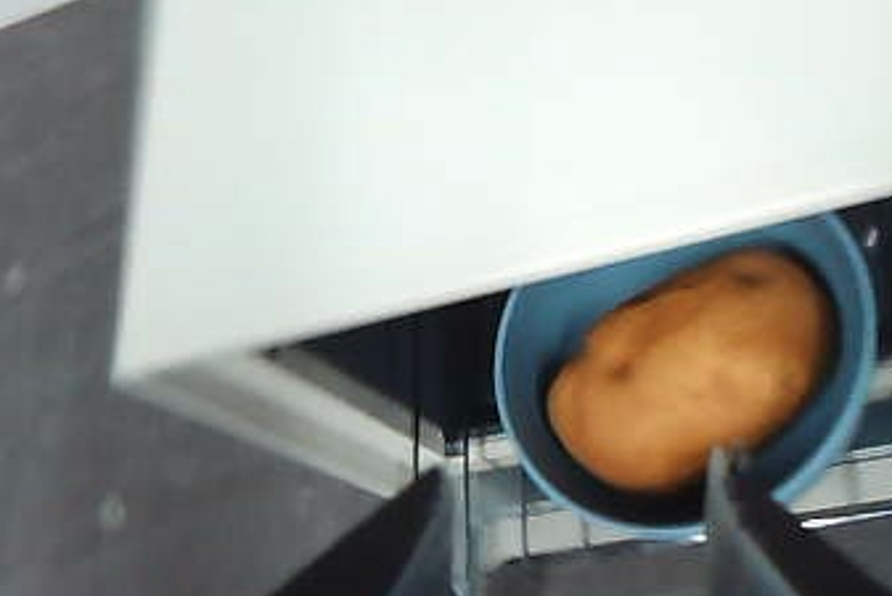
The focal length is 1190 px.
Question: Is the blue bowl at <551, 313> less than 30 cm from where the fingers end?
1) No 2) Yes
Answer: 2)

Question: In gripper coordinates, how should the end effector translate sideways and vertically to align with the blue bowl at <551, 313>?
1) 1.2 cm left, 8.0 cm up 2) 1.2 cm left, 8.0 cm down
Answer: 2)

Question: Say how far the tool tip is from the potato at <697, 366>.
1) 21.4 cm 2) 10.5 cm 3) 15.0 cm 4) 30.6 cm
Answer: 1)

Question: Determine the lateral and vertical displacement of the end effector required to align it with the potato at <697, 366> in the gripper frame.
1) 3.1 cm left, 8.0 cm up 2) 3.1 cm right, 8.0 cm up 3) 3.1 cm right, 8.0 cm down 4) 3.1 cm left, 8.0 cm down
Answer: 3)

